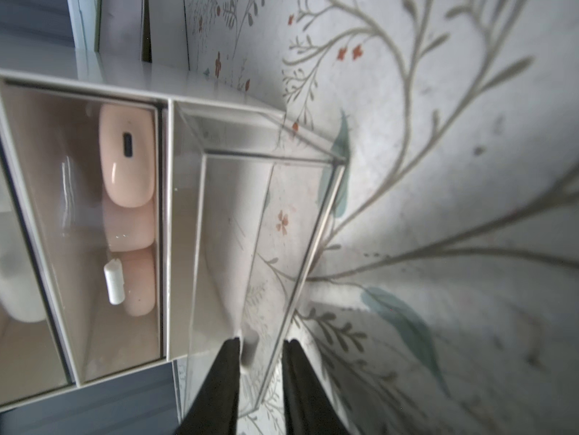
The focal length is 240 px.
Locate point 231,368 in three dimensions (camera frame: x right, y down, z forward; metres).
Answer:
(-0.019, 0.045, 0.077)

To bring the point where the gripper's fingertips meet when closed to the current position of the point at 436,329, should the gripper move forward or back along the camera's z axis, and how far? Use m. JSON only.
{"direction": "back", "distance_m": 0.034}

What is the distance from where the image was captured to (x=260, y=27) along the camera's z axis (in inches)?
4.95

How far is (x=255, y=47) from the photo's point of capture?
0.430ft

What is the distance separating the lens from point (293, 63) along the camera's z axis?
4.05 inches

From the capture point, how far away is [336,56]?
0.270 feet

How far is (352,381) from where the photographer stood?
0.279 ft

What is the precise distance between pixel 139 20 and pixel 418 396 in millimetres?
354

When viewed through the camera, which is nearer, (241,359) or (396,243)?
(396,243)

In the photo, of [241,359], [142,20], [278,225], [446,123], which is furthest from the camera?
[142,20]

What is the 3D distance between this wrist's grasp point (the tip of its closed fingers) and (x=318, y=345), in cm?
2.2

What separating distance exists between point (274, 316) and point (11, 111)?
12.6cm

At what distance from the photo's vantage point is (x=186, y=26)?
284mm

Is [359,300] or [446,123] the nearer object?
[446,123]

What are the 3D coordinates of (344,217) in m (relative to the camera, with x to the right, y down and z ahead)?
(0.018, 0.000, 0.084)

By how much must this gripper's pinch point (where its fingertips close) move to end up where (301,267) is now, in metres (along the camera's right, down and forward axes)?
(0.015, -0.029, 0.010)

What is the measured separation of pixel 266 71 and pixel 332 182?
73mm

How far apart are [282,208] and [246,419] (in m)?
0.150

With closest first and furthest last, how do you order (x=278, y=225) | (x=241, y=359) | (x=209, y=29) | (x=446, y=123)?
(x=446, y=123), (x=278, y=225), (x=241, y=359), (x=209, y=29)

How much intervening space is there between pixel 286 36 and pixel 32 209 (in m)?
0.119

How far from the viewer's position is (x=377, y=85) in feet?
0.231

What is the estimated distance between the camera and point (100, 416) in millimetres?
528

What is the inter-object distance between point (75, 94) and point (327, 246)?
102mm

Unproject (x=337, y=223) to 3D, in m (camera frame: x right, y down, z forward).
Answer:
(0.016, 0.002, 0.087)

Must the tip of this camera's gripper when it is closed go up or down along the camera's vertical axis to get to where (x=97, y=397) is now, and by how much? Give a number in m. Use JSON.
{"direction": "down", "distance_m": 0.345}

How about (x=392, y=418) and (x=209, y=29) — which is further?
(x=209, y=29)

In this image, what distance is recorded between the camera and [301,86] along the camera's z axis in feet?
0.325
